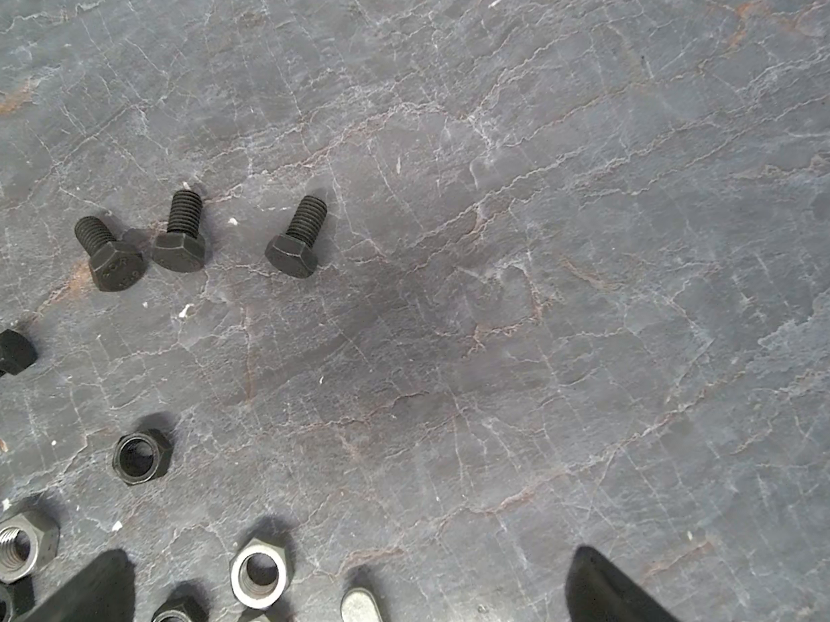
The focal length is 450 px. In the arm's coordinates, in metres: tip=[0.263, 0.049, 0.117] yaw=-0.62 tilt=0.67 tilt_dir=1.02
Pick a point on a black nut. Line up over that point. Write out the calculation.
Black nut: at (144, 452)
Where the gripper would land: (357, 499)
Gap right in the image ≈ -0.096 m
Gap up in the image ≈ 0.019 m
Image right, in the arm's axes = (cos(yaw), sin(yaw)) = (cos(-0.62), sin(-0.62)) = (0.814, -0.581)
Image up, in the arm's axes = (-sin(yaw), cos(yaw)) = (0.581, 0.814)
Move = gap right * image right + gap up * image up = -0.096 * (0.814, -0.581) + 0.019 * (0.581, 0.814) = (-0.067, 0.071) m
Target = tip + move = (0.263, 0.049) + (-0.067, 0.071) = (0.196, 0.120) m
Distance to move = sqrt((-0.067)^2 + 0.071^2) = 0.098 m
Lined up before moving (within 0.02 m)? 0.098 >= 0.02, so no
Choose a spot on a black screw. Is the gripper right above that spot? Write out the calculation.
Black screw: at (10, 351)
Where the gripper would land: (357, 499)
Gap right in the image ≈ -0.153 m
Gap up in the image ≈ 0.060 m
Image right, in the arm's axes = (cos(yaw), sin(yaw)) = (cos(-0.62), sin(-0.62)) = (0.814, -0.581)
Image up, in the arm's axes = (-sin(yaw), cos(yaw)) = (0.581, 0.814)
Move = gap right * image right + gap up * image up = -0.153 * (0.814, -0.581) + 0.060 * (0.581, 0.814) = (-0.090, 0.138) m
Target = tip + move = (0.263, 0.049) + (-0.090, 0.138) = (0.173, 0.187) m
Distance to move = sqrt((-0.090)^2 + 0.138^2) = 0.165 m
Lined up (within 0.02 m)? 0.165 >= 0.02, so no
